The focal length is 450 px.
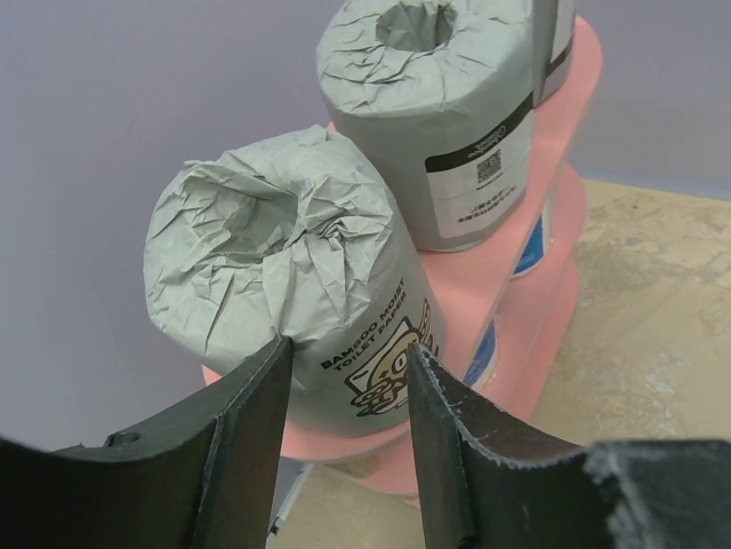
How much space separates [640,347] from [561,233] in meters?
0.220

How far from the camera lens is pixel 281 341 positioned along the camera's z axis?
0.137 meters

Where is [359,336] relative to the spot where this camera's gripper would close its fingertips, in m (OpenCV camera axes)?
(0.003, -0.004, 0.006)

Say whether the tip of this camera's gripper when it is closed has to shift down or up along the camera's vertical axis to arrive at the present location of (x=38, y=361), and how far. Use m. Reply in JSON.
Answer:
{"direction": "down", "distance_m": 0.035}

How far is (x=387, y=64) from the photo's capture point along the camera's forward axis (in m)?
0.193

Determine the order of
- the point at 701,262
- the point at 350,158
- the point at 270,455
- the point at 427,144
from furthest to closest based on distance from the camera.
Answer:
the point at 701,262 > the point at 427,144 > the point at 350,158 > the point at 270,455

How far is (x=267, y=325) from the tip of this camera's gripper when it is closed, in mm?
28

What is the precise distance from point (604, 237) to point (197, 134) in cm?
54.8

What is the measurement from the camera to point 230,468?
8.1 centimetres

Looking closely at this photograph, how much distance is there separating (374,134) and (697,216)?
1.984 feet

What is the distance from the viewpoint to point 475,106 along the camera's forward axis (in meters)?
0.183

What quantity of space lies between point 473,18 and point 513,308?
277 millimetres

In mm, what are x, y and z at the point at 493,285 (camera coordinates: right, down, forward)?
(68, 4, 248)

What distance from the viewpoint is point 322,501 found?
572 mm

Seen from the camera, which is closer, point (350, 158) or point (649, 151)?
point (350, 158)

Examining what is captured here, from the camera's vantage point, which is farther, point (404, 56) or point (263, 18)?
point (263, 18)

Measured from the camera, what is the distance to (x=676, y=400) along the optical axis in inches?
19.75

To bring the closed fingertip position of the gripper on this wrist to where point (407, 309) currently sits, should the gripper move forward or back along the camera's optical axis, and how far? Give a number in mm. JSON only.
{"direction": "forward", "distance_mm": 26}

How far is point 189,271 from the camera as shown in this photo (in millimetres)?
157

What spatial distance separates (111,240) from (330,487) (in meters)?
0.414

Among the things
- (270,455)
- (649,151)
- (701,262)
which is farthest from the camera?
(649,151)

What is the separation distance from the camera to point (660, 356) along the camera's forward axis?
0.530 meters

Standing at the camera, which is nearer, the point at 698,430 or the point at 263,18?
the point at 263,18

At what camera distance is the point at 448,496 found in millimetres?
72

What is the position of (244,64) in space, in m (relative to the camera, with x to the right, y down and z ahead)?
(-0.110, -0.184, 0.382)

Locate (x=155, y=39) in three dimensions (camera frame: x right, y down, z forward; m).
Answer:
(-0.156, -0.172, 0.317)

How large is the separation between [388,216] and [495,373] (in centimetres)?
27.9
